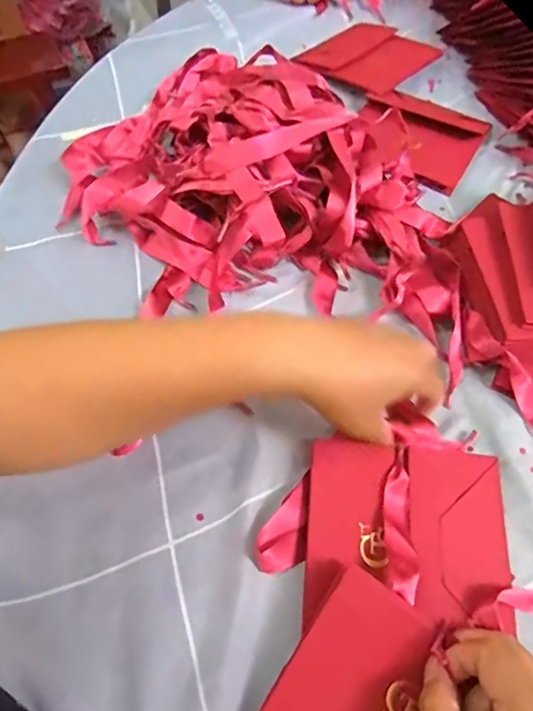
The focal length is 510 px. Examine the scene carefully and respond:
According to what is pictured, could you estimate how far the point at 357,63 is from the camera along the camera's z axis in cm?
62.0

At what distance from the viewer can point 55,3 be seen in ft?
5.479

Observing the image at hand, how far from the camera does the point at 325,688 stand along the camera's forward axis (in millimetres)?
303

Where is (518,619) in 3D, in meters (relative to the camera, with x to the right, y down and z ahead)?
(0.168, 0.175, 0.341)

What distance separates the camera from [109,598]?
0.338 metres

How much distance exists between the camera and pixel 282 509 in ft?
1.166

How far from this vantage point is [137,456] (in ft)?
1.261

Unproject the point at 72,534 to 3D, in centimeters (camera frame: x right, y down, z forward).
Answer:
(-13.7, 12.6, 36.3)

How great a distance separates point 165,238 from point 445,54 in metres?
0.471

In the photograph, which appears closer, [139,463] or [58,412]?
[58,412]

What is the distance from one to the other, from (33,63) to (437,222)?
127.0 cm

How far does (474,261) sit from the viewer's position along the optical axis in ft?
1.456

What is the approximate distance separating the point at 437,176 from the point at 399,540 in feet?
1.271

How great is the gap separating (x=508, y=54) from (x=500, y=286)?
0.345 m

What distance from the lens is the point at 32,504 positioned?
14.43 inches

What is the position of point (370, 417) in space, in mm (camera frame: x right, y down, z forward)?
(67, 40, 331)

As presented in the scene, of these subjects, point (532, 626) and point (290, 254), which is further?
point (290, 254)

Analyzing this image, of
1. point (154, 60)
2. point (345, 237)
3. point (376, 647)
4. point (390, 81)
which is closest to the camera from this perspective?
point (376, 647)

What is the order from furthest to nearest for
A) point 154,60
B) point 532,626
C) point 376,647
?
1. point 154,60
2. point 532,626
3. point 376,647

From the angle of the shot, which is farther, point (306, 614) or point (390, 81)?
point (390, 81)

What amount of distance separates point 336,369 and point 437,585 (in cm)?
15.6

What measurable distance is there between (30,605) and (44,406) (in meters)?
0.144

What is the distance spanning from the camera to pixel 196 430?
39.9 centimetres
